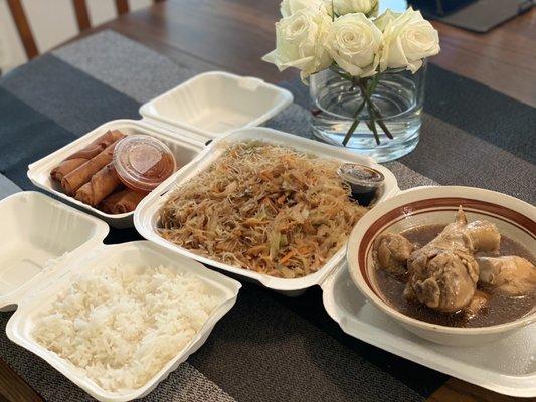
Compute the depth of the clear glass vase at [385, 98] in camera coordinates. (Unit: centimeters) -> 99.0 cm
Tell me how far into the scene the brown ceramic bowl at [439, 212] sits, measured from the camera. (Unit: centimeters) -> 81.9 cm
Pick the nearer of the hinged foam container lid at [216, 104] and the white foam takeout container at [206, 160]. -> the white foam takeout container
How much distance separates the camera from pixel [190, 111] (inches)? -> 43.8 in
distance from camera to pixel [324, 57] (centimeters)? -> 89.0 cm
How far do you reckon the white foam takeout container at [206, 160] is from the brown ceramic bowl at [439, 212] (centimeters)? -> 26.4 cm
